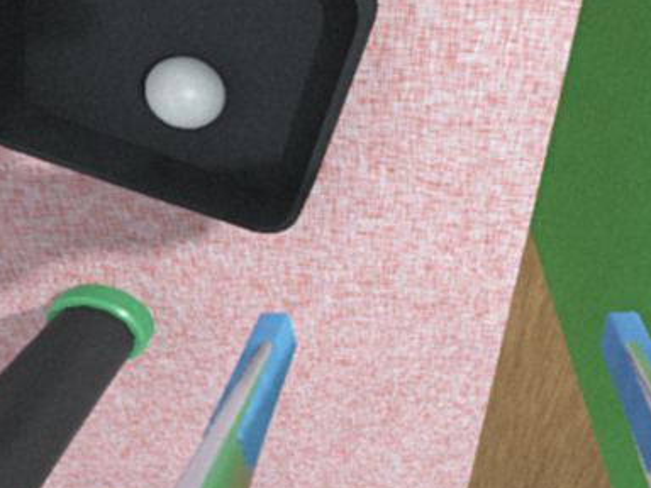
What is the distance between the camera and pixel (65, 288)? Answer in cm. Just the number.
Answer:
51.5
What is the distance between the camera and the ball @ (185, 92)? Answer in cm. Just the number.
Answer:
31.1
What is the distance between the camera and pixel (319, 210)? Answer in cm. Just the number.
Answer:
40.4
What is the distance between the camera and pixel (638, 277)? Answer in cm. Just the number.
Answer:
60.3
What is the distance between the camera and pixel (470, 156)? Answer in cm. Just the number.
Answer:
34.3
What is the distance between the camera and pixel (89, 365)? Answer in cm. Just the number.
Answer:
45.7
